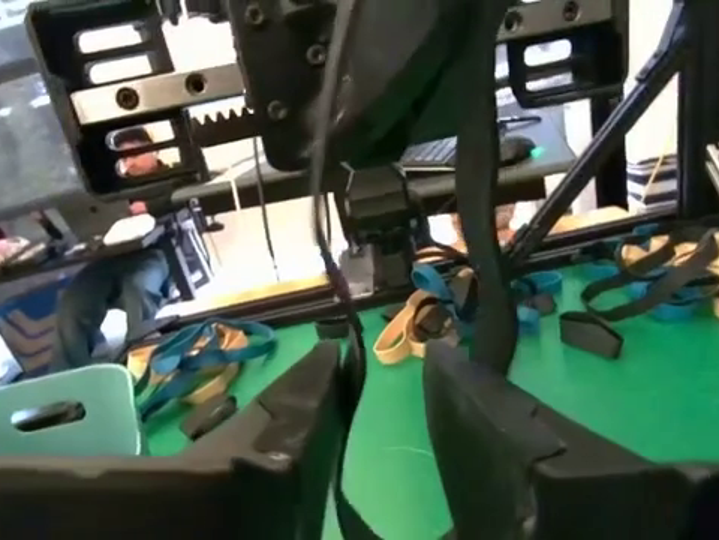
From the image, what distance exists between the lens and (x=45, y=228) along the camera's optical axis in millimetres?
2233

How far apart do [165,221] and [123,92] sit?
6.703ft

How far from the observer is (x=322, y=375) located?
80mm

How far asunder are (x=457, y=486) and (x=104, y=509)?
0.066 m

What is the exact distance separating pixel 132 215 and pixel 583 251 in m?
2.023

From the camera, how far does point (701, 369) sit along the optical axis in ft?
1.239

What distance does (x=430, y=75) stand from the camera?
9.9 cm

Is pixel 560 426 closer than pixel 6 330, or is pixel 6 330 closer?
pixel 560 426

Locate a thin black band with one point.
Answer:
[357,363]

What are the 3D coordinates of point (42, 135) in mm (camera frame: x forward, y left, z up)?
(2714, 1830, 774)

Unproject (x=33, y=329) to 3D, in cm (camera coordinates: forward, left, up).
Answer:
(271.9, 189.4, -34.4)

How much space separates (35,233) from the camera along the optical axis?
225.1cm

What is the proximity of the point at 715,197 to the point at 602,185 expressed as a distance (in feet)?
3.208

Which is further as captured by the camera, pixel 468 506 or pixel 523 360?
pixel 523 360

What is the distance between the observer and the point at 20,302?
8.936 ft

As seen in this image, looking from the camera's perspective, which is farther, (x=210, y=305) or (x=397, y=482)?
(x=210, y=305)

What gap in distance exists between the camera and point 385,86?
9.8cm

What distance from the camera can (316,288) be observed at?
676mm
